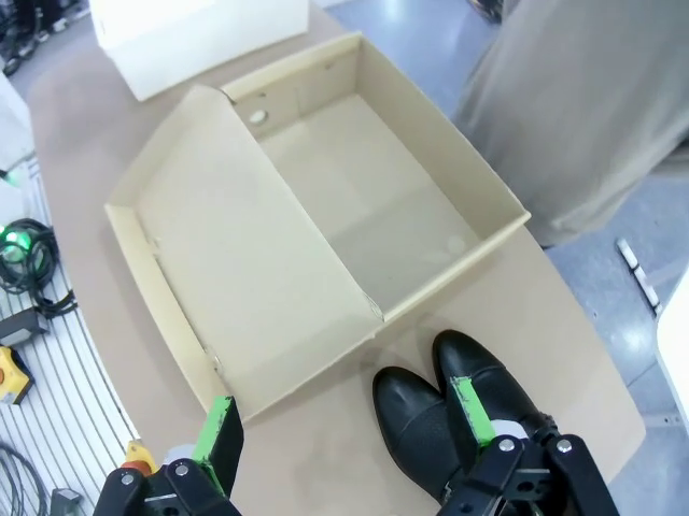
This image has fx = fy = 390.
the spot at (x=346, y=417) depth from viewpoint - 44.3 cm.
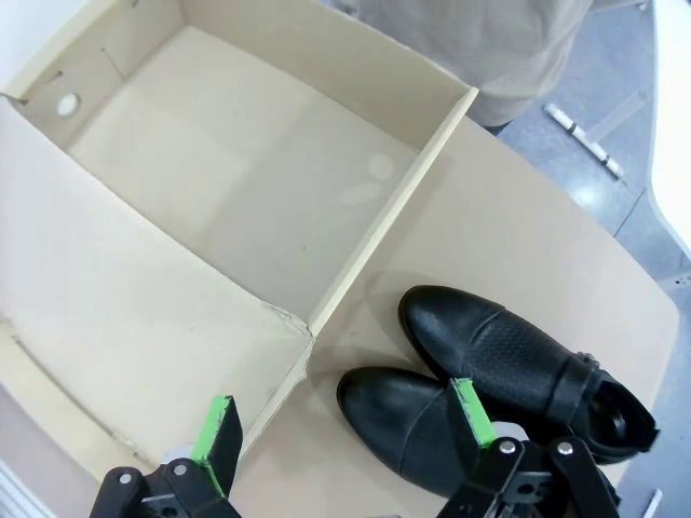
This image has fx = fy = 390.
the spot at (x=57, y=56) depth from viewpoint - 24.3 cm.
